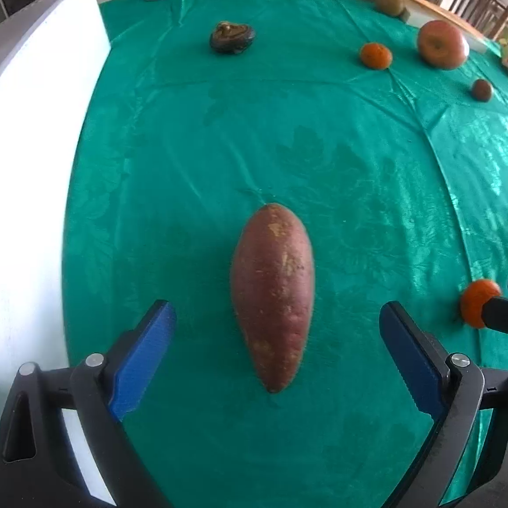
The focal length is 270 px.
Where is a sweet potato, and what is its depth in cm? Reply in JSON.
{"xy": [271, 277], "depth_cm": 10.9}
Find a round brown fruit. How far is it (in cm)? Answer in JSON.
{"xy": [481, 91], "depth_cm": 23.1}
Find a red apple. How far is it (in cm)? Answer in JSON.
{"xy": [442, 46], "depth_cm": 21.6}
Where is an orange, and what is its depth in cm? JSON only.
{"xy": [481, 289], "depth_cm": 13.4}
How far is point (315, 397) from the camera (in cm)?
12.5
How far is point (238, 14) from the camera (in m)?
0.245
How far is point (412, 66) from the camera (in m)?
0.244
